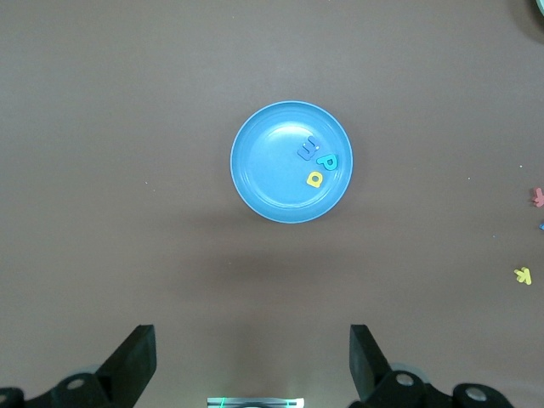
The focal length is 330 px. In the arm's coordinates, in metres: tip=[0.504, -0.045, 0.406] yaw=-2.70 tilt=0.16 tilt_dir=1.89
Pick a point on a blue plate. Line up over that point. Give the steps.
Blue plate: at (291, 156)
Spot straight below the gripper: (273, 185)
Error right in the image: about 0.032 m
Error up in the image: about 0.048 m
Image right, in the arm's axes = (cos(yaw), sin(yaw)) = (cos(-2.70), sin(-2.70)) = (-0.904, -0.427)
Image up, in the arm's axes = (-sin(yaw), cos(yaw)) = (0.427, -0.904)
Move = error right * image right + error up * image up = 0.032 * (-0.904, -0.427) + 0.048 * (0.427, -0.904) = (-0.008, -0.057) m
New position = tip + move = (0.504, -0.045) + (-0.008, -0.057) = (0.496, -0.102) m
Length of the move = sqrt((-0.008)^2 + (-0.057)^2) = 0.058 m
Lined up before moving (within 0.02 m)? 0.058 >= 0.02, so no
